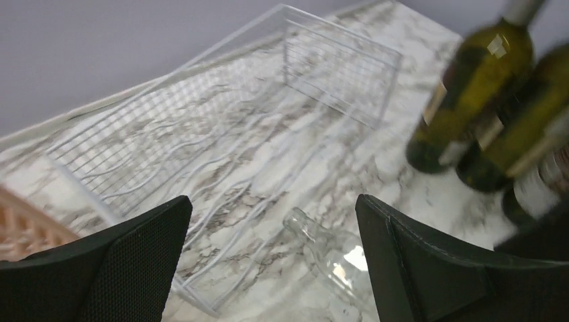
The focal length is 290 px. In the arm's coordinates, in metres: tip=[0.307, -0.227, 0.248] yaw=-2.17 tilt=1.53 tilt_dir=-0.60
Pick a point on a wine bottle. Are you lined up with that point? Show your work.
Wine bottle: pixel (532, 197)
Spot straight below the gripper: (282, 305)
Offset right in the image ≈ 0.304 m
Offset up in the image ≈ 0.103 m
Image right, in the arm's axes = (cos(yaw), sin(yaw)) = (cos(-2.17), sin(-2.17)) = (-0.564, -0.826)
Image up, in the arm's axes = (-sin(yaw), cos(yaw)) = (0.826, -0.564)
Move = offset right * image right + offset up * image up = 0.304 * (-0.564, -0.826) + 0.103 * (0.826, -0.564) = (-0.086, -0.309) m
Goal = tip + move = (0.307, -0.227) + (-0.086, -0.309) = (0.221, -0.536) m
Distance to move = sqrt((-0.086)^2 + (-0.309)^2) = 0.321 m
Lined up (within 0.02 m)? 0.321 >= 0.02, so no
